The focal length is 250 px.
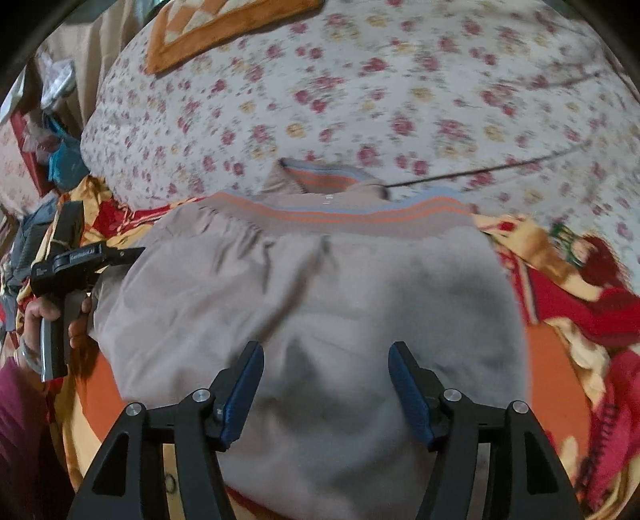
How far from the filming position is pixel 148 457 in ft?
0.155

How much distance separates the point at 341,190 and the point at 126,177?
21.48 inches

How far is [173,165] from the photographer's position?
1.222ft

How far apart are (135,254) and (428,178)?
1.203ft

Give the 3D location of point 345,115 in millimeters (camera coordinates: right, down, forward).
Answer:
(31, -215, 264)

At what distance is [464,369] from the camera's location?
0.118 m

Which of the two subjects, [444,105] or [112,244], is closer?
[444,105]

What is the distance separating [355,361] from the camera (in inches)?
5.11

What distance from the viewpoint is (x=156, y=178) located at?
1.307 feet

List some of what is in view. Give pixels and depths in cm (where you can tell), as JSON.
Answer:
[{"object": "grey garment", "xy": [303, 303]}, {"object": "orange-and-blue striped waistband", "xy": [343, 213], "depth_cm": 25.4}, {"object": "floral bedsheet", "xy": [360, 100], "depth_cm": 25.3}, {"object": "orange mat", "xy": [208, 28]}]

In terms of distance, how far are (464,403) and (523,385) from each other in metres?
0.079

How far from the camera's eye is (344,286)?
168mm

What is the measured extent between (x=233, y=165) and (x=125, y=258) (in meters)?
0.214

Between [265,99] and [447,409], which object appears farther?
[265,99]

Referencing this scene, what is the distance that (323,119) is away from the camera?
274 millimetres

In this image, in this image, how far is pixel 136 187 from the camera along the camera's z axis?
0.427 metres

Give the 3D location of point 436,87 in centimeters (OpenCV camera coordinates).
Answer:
(14.7, -25.1, 21.7)
